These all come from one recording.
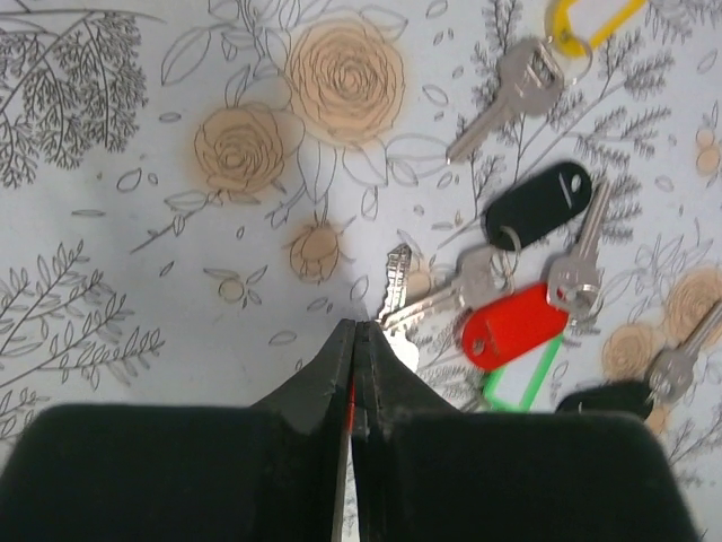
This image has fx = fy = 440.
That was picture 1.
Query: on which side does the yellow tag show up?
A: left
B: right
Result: B: right
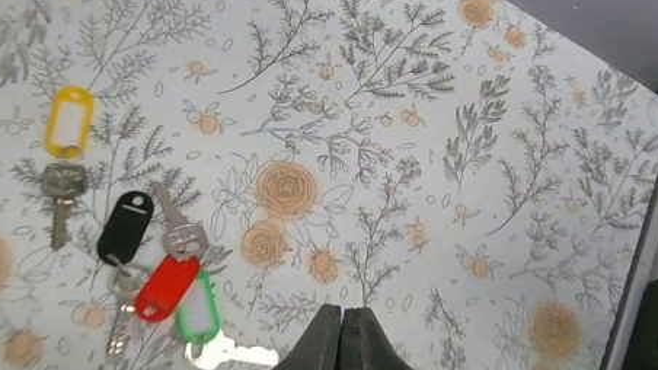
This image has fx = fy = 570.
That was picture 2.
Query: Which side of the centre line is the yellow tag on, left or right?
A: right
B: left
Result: B: left
